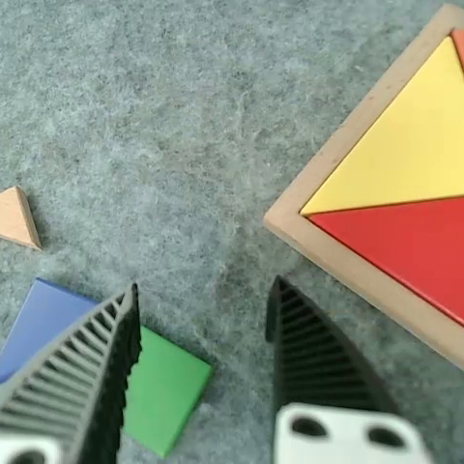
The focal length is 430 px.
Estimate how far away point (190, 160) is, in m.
0.18
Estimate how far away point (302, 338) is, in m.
0.10
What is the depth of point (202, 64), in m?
0.20
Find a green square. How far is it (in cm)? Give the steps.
Position in the image: (162, 388)
Edge pixels: (132, 437), (177, 347)
Apparent size = sqrt((177 - 132)^2 + (437 - 347)^2) = 101 px
True size ≈ 3.4 cm
Depth = focal length * true size / apparent size = 430 * 3.4 / 101 = 14.5 cm
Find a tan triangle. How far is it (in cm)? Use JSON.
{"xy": [2, 217], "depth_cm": 19.6}
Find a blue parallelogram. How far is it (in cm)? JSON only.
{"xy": [37, 324], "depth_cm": 17.3}
